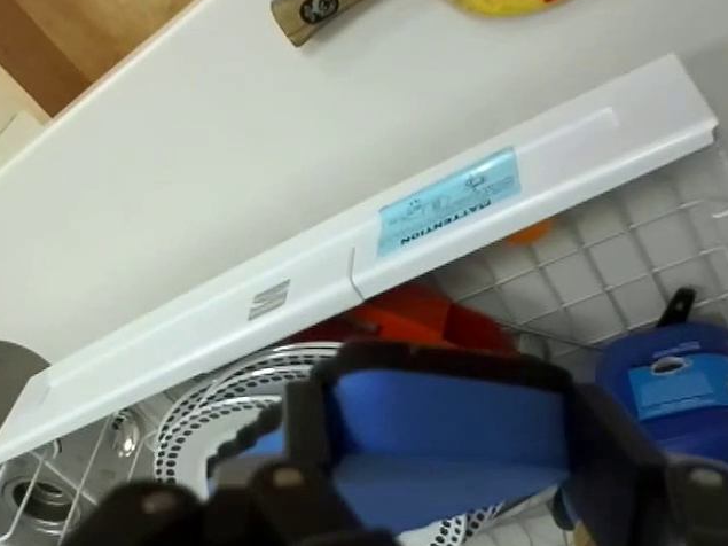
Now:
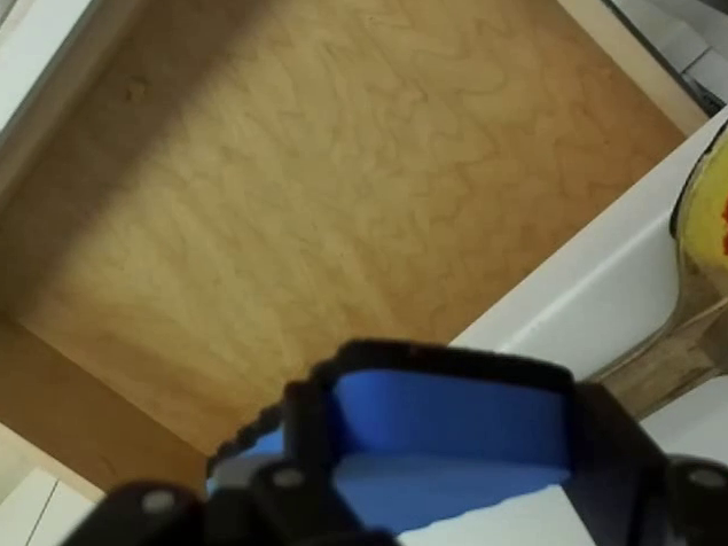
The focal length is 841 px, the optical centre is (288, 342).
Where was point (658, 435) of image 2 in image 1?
[373, 33]
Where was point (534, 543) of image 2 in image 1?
[288, 115]
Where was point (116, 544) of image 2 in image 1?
on the gripper
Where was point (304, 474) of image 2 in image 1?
on the gripper
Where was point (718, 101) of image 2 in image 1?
out of view
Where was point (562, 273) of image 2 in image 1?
out of view
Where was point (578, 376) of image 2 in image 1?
out of view
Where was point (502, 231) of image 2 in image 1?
out of view
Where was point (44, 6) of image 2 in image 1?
out of view
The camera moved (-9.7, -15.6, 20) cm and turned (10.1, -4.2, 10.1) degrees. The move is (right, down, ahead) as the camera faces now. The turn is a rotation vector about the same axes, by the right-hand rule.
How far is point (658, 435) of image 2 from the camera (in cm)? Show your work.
Match in image 1: (373, 33)
Lens distortion: small
Corrected for the turn = (373, 33) rotated by (-10.1, 4.2, -10.1) degrees = (389, 175)
Disparity in x = 389 − 658 = -269 px
Pixels from centre = 389 − 288 = 101 px
Depth = (focal length × move right − pixels from centre × move ahead) ÷ disparity = (841 × (-9.7) − 101 × 20) ÷ (-269) = (-8157.7 − 2020) ÷ (-269) = -10177.7 ÷ (-269) = 37.8 cm
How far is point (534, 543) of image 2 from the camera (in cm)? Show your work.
Match in image 1: (288, 115)
Lens distortion: small
Corrected for the turn = (288, 115) rotated by (-10.1, 4.2, -10.1) degrees = (323, 266)
Disparity in y = 266 − 543 = -277 px
Pixels from centre = 266 − 342 = -76 px
Depth = (focal length × move down − pixels from centre × move ahead) ÷ disparity = (841 × (-15.6) − (-76) × 20) ÷ (-277) = (-13119.6 − (-1520)) ÷ (-277) = -11599.6 ÷ (-277) = 41.9 cm
